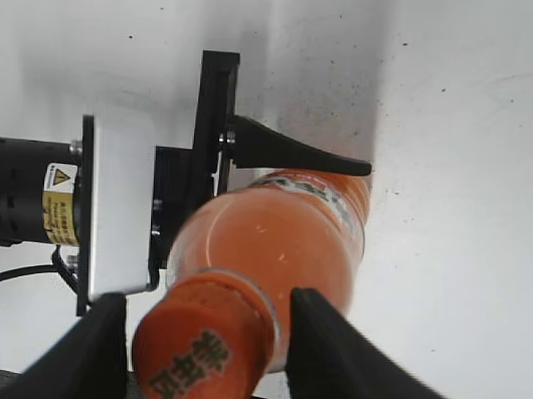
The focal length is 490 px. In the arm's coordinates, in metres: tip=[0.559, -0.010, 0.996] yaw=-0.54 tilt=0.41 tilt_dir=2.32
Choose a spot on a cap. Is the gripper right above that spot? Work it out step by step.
Cap: pixel (196, 356)
Where the gripper would land: (208, 326)
Offset right in the image ~ 0.005 m (measured parallel to the ground, though from here the point appears left of the landing spot)
Offset up in the image ~ 0.004 m
Image right, in the arm's axes = (cos(yaw), sin(yaw)) = (cos(-0.54), sin(-0.54)) = (0.858, -0.514)
Image up, in the arm's axes = (-sin(yaw), cos(yaw)) = (0.514, 0.858)
Move = offset right * image right + offset up * image up = 0.005 * (0.858, -0.514) + 0.004 * (0.514, 0.858) = (0.006, 0.001) m
New position = tip + move = (0.559, -0.010) + (0.006, 0.001) = (0.565, -0.009) m
Distance to move = sqrt(0.006**2 + 0.001**2) = 0.006 m
Lined up (within 0.02 m)? 0.006 < 0.02, so yes
